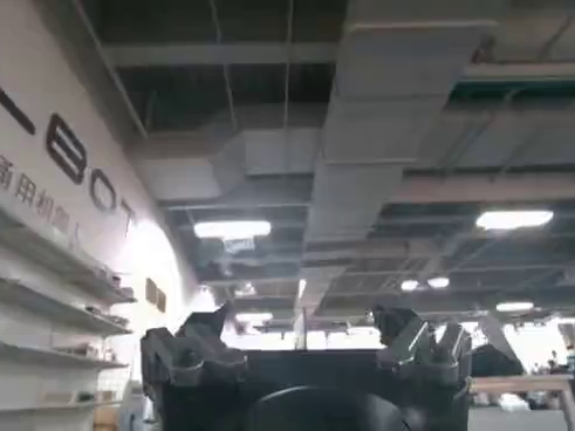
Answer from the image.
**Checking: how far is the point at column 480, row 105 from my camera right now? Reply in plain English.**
The point at column 480, row 105 sits about 3.99 m away.

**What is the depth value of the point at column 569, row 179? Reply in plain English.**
4.93 m or so.

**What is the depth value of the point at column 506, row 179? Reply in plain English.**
Approximately 4.90 m.

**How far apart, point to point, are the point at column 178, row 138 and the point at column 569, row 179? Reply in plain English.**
They're about 4.89 m apart.

